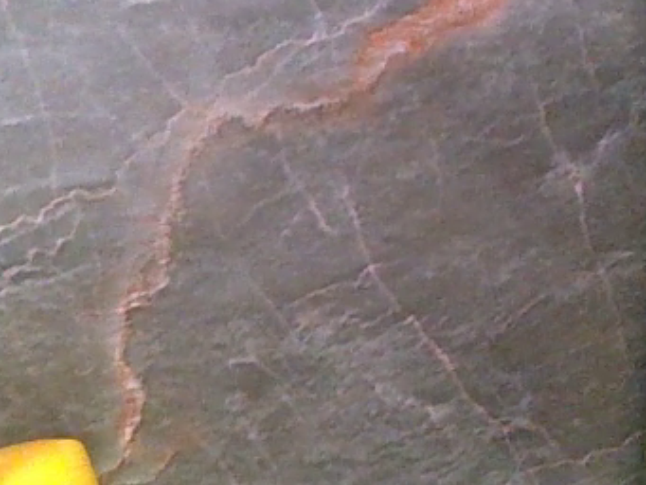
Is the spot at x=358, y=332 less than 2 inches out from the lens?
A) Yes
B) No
B
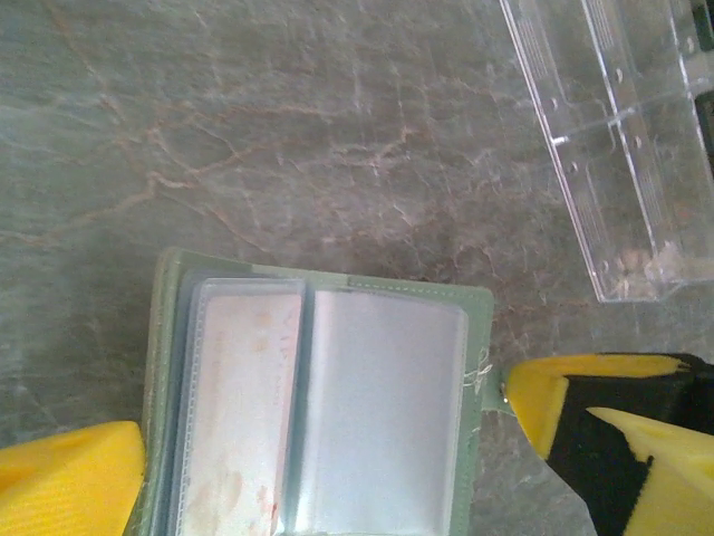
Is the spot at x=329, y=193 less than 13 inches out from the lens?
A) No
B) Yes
B
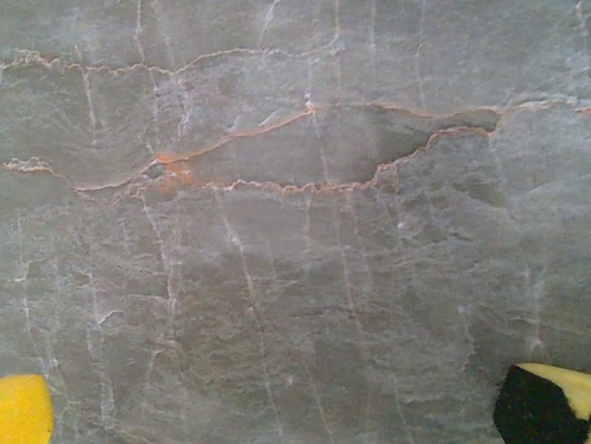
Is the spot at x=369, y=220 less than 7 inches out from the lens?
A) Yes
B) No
A
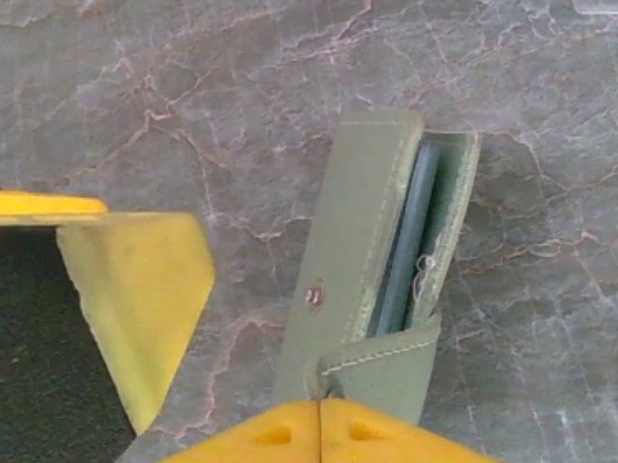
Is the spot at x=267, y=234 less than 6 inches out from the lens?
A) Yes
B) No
B
